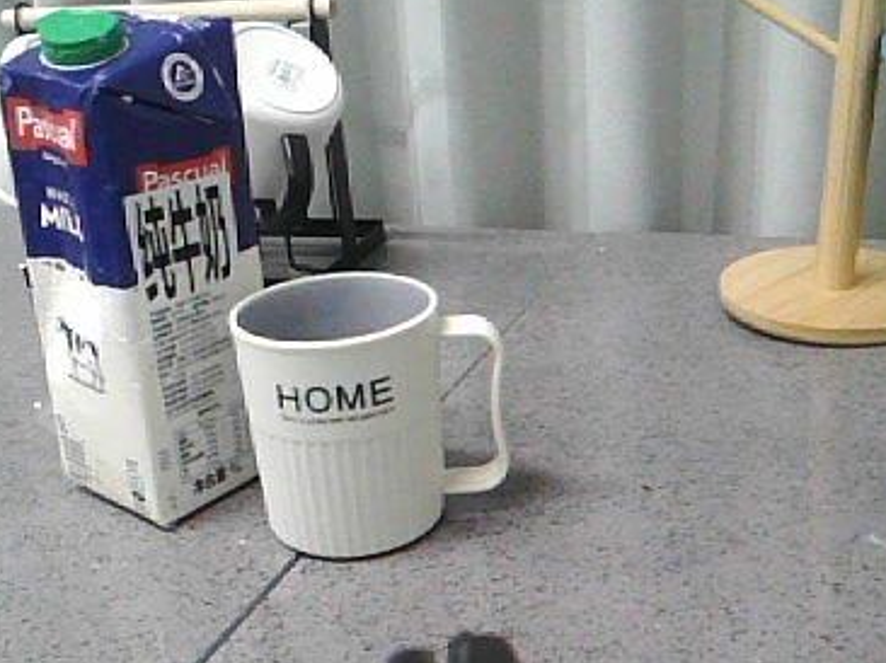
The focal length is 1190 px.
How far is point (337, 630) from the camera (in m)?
0.44
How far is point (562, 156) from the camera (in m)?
0.86
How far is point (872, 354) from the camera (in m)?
0.62
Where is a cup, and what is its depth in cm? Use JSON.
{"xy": [337, 347], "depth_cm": 43.6}
